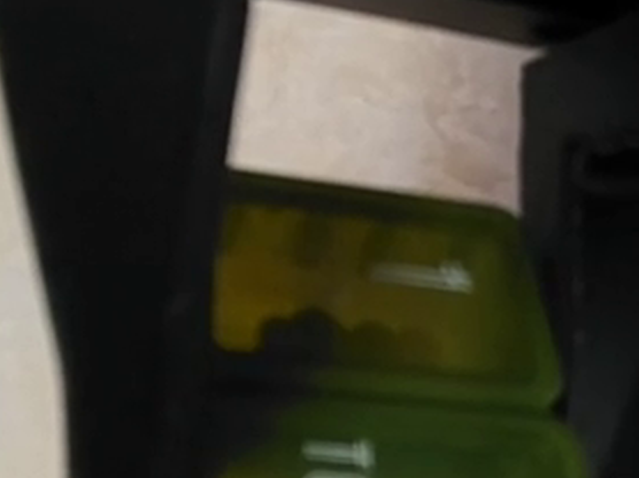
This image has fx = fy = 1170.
Looking at this photo, what's the depth of the spot at column 297, row 109? (Unit: cm)
32.8cm
I'd like to know the distance between the spot at column 293, row 210 and the spot at column 139, row 302. (Unit: cm)
4.0cm
Any idea how far the spot at column 214, row 81 is from the spot at column 589, row 276? (Unit: cm)
6.4cm
camera to the spot at column 293, row 210 distance pls
(Unit: cm)
12.2cm
please estimate depth for the spot at column 139, row 302
(Unit: cm)
8.4cm
